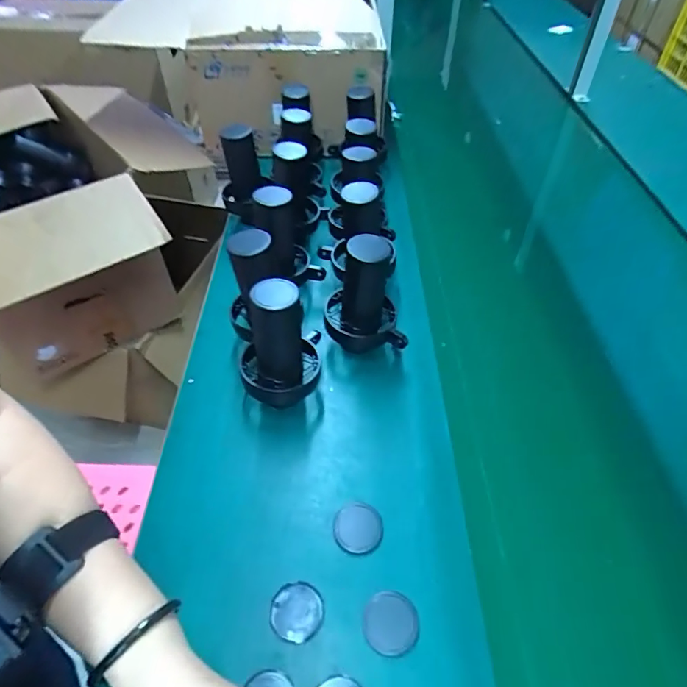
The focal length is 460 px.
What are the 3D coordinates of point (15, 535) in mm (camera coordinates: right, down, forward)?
(-196, 115, 277)

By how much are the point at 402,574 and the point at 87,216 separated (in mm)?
785

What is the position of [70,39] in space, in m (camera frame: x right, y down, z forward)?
(-1.002, -1.118, 1.705)

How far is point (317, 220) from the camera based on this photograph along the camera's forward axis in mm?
812

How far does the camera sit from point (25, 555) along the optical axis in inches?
10.89

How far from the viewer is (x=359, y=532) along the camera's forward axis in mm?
486

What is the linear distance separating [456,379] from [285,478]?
804mm

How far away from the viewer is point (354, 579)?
1.504 feet

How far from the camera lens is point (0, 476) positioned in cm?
28.6

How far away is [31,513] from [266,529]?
0.871 ft

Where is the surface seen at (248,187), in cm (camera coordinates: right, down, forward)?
(-16.9, -27.9, 83.0)

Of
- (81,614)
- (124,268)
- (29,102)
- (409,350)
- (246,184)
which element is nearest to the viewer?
(81,614)

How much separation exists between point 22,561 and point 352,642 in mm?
287

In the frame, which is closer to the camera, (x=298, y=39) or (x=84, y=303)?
(x=298, y=39)

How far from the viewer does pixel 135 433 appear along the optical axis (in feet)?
4.762

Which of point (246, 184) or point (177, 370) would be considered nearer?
point (246, 184)

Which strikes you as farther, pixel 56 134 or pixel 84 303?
pixel 56 134

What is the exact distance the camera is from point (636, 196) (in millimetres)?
1335

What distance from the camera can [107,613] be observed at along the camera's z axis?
10.59 inches

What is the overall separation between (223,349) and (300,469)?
0.709 ft

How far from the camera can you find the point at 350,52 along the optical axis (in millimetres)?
911

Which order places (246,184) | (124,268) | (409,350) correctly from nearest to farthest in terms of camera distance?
(409,350) → (246,184) → (124,268)

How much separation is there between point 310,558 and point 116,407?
0.868 meters
